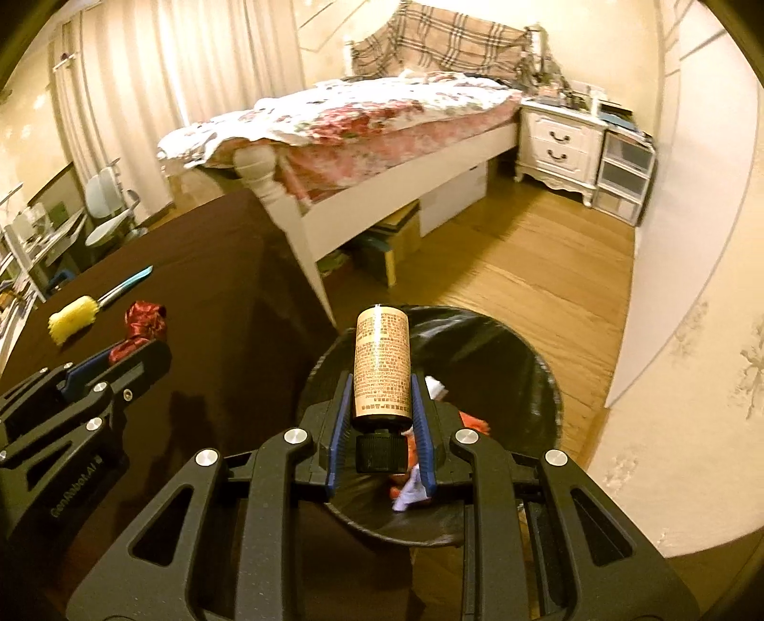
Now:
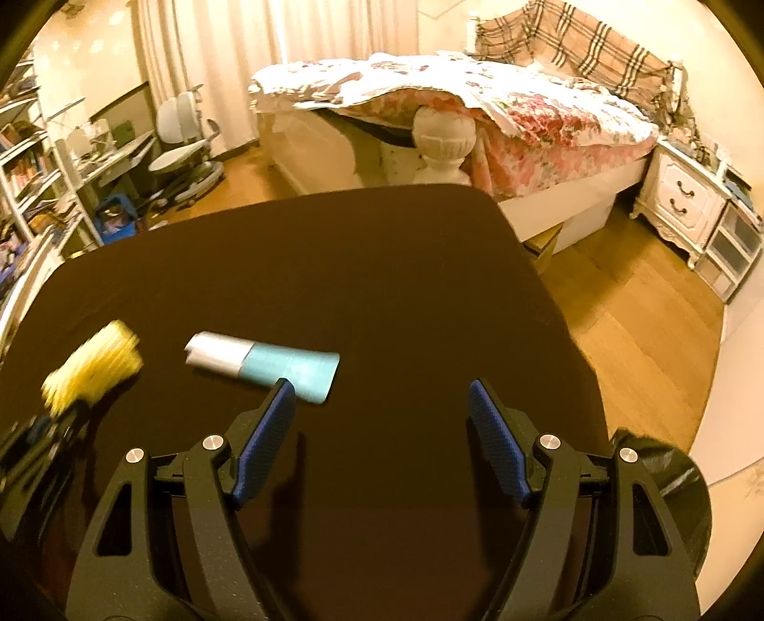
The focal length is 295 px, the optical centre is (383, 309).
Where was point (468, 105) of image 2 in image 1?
[254, 139]
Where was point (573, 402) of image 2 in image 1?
[232, 254]
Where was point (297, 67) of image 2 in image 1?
[193, 129]
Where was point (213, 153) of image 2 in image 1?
[137, 221]
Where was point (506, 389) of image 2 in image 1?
[205, 259]
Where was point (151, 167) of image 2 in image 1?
[87, 243]
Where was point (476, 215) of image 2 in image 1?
[233, 201]
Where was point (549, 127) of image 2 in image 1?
[353, 125]
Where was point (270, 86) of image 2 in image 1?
[170, 152]
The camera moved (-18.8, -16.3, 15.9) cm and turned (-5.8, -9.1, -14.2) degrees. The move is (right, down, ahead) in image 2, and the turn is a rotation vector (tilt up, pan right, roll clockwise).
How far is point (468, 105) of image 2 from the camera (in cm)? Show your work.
In image 1: (254, 139)
Lens distortion: too large to triangulate
Depth ≈ 28.7 cm
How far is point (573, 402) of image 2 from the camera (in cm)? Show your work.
In image 1: (232, 254)
Lens distortion: too large to triangulate
Depth ≈ 12.4 cm
